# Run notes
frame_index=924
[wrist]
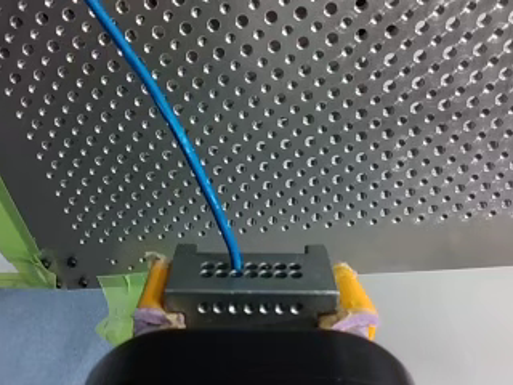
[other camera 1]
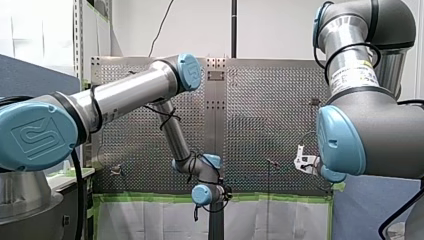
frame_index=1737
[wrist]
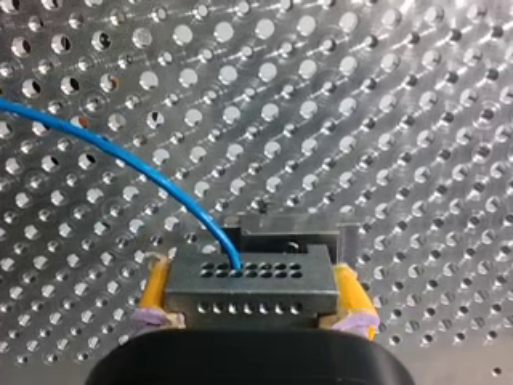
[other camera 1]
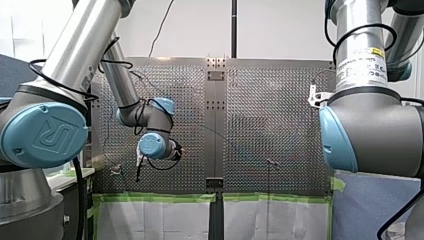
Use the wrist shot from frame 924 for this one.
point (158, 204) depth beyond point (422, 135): 5.7 centimetres
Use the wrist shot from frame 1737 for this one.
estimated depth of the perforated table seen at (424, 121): 24.5 centimetres
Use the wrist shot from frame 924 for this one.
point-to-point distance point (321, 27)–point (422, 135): 11.5 centimetres
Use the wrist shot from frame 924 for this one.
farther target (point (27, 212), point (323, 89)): point (27, 212)
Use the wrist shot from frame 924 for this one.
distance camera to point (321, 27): 32.8 centimetres
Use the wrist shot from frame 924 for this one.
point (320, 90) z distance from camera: 35.5 centimetres
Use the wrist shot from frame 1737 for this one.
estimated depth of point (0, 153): 24.9 centimetres
